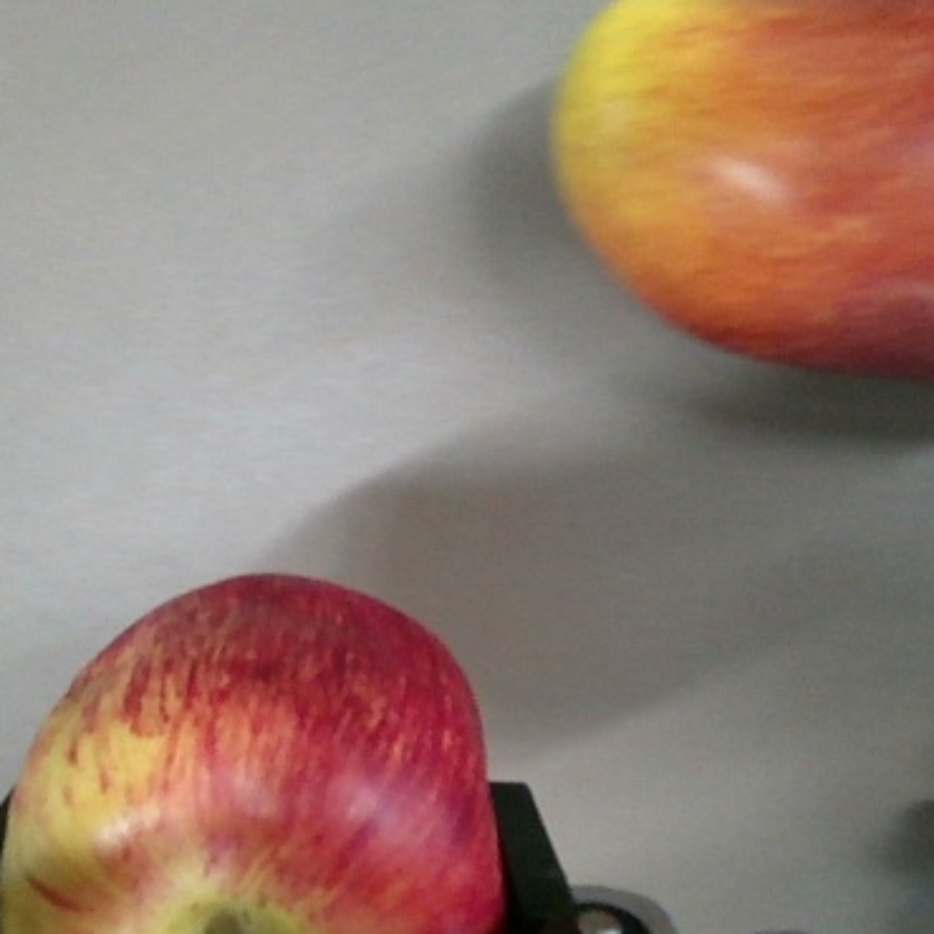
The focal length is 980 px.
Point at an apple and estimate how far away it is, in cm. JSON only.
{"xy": [256, 884], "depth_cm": 11.1}
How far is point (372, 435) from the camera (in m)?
0.221
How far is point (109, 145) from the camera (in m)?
0.221
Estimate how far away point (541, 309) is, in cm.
21.1
